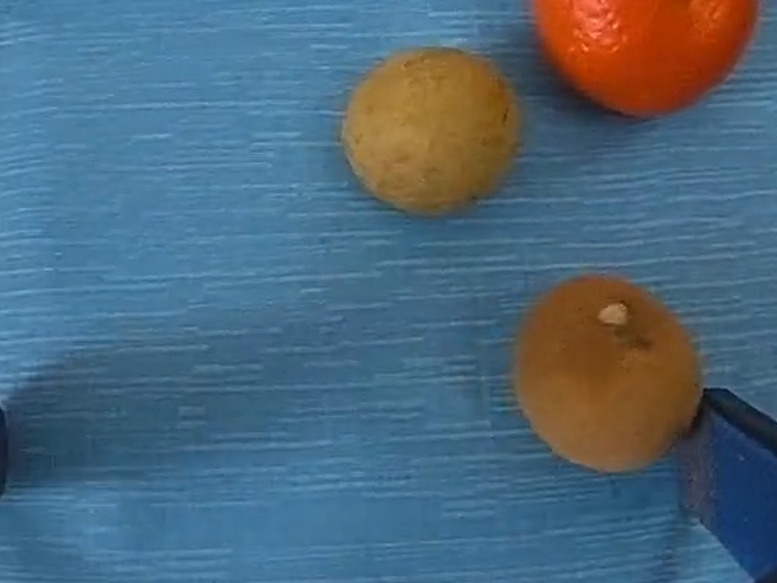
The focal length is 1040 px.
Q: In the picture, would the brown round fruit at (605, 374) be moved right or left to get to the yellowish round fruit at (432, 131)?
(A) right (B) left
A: B
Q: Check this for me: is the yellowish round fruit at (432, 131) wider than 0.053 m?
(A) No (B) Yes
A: A
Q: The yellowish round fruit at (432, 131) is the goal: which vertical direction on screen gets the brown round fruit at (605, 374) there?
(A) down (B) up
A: B
